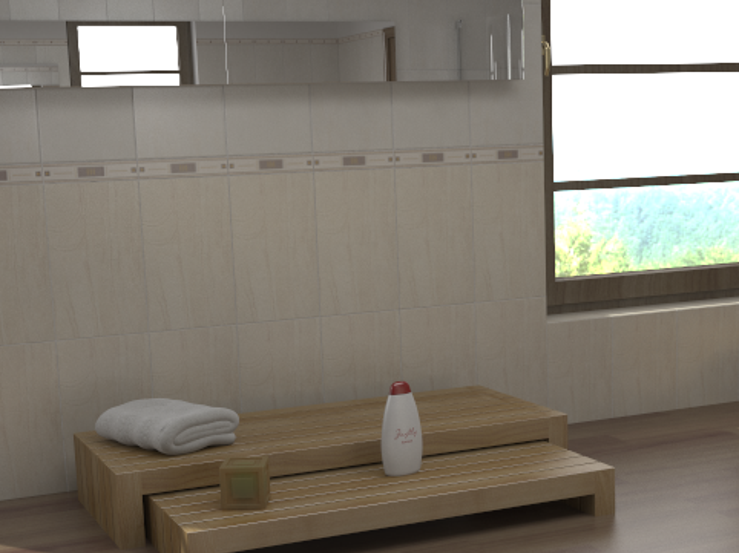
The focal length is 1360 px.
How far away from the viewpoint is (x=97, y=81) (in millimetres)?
4322

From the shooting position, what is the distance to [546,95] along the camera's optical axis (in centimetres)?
522

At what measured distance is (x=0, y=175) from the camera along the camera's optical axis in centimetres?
431

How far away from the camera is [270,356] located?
15.4 feet

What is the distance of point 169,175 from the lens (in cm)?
451

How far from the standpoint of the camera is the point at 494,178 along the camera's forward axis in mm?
4978

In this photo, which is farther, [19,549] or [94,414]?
[94,414]

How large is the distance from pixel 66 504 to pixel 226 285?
897mm

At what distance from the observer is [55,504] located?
431 cm

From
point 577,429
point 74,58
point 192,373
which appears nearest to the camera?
point 74,58

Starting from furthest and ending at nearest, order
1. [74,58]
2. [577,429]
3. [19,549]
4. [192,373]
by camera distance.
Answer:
[577,429]
[192,373]
[74,58]
[19,549]

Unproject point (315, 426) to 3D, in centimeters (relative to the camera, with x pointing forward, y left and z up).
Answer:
(428, 17, -48)

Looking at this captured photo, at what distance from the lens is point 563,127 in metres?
5.29

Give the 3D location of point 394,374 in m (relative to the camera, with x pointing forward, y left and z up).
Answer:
(4.88, -0.09, -0.35)

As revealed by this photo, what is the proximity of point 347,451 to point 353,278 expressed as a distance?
3.03ft

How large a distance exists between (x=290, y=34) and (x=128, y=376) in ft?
4.10

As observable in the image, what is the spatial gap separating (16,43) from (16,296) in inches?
30.8

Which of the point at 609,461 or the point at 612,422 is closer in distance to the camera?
the point at 609,461

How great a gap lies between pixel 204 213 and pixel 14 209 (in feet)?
2.01

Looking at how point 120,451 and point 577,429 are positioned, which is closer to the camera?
point 120,451

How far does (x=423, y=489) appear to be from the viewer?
3.77 m

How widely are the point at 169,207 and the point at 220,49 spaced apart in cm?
54

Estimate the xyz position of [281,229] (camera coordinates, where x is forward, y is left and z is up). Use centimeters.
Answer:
(468, 30, 16)
